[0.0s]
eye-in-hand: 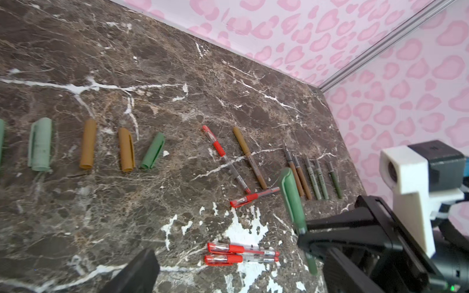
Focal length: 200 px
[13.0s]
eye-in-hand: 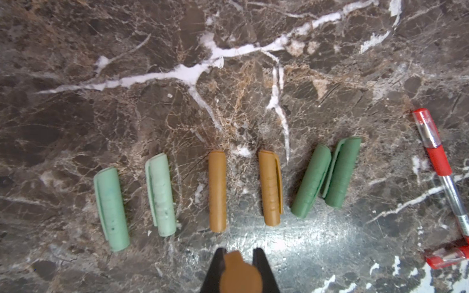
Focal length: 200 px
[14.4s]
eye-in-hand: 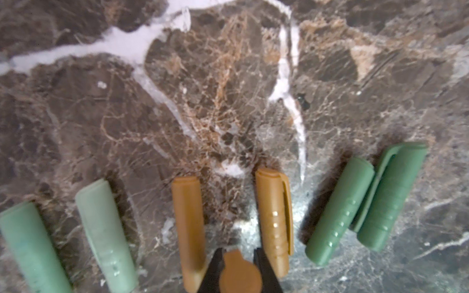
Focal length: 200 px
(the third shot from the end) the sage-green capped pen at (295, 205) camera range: 0.197 m.
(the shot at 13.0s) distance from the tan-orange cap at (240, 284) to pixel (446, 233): 0.258 m.
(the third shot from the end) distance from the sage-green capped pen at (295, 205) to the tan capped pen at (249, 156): 0.224 m.
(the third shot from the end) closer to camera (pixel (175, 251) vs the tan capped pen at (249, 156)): Pixel (175, 251).
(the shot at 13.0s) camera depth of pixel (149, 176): 0.147 m.
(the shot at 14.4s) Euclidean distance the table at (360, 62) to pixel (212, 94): 0.071 m.
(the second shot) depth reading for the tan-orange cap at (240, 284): 0.059 m.
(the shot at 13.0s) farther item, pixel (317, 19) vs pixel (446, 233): Pixel (446, 233).
